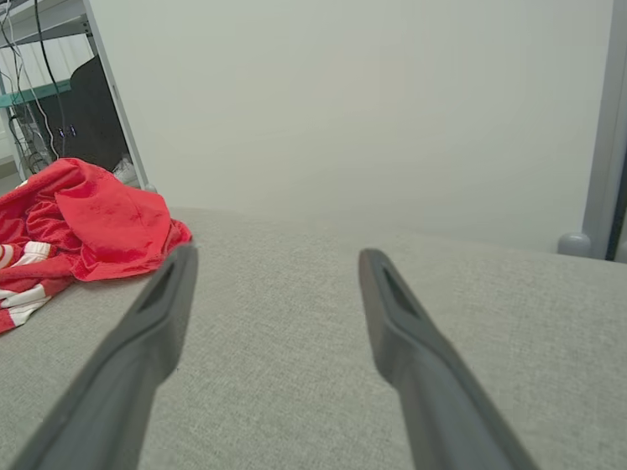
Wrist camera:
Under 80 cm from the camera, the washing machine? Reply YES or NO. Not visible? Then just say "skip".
skip
